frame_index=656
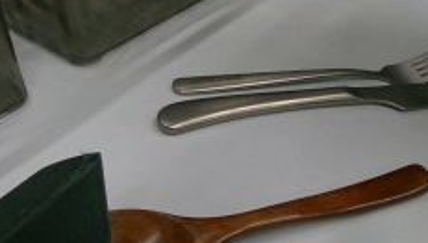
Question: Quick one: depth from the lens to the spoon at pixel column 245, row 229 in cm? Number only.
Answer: 15.8

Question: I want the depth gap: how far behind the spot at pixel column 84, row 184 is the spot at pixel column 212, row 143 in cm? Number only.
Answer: 12.1

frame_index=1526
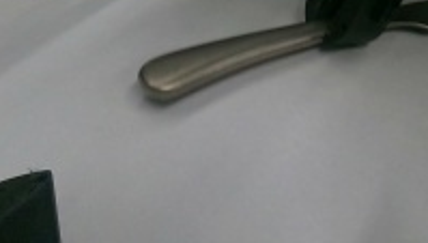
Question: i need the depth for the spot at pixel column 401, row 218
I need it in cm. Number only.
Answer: 14.7

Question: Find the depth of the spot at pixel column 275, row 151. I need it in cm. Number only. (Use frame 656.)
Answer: 19.9

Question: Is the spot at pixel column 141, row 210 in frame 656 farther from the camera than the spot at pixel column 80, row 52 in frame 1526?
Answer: No

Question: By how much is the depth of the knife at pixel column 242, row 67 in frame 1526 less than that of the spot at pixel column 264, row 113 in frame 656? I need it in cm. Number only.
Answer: 2.9

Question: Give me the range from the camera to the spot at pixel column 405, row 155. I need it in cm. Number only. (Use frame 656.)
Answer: 20.1

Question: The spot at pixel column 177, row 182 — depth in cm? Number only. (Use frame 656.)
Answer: 18.2

